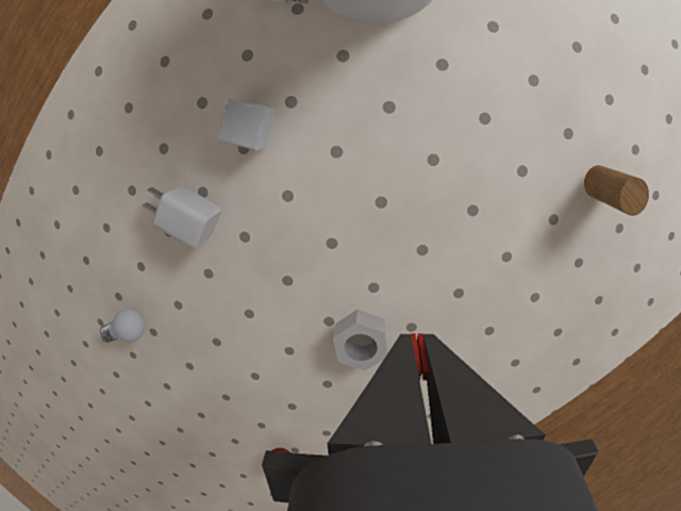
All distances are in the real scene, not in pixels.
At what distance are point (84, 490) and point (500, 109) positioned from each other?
0.79 meters

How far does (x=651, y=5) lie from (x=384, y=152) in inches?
9.91

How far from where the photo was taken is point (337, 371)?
1.029ft

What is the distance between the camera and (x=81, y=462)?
0.43m

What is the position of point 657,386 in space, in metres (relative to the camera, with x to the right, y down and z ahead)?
(1.361, 0.578, 1.182)

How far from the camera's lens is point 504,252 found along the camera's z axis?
26.4 centimetres

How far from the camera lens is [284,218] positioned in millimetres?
269

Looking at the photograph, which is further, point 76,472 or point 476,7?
point 76,472

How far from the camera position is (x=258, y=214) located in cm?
26.9

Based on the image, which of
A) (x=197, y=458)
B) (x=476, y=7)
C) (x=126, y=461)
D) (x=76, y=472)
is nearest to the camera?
(x=476, y=7)

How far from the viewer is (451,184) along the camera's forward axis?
0.25m

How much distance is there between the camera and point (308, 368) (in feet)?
1.03

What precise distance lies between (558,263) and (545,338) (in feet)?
0.23

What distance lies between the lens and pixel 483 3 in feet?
0.66

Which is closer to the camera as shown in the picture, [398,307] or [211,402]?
[398,307]

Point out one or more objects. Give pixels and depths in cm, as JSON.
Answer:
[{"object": "cube", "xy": [246, 124], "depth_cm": 22.0}, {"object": "bulb", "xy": [123, 327], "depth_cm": 28.5}, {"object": "cylinder", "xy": [617, 190], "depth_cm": 19.5}, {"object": "nut", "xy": [355, 351], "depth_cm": 29.4}, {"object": "plug", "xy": [184, 215], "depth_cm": 23.9}]

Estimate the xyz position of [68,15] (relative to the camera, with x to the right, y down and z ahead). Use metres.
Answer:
(-0.908, -0.776, 0.857)

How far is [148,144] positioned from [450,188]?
8.82 inches
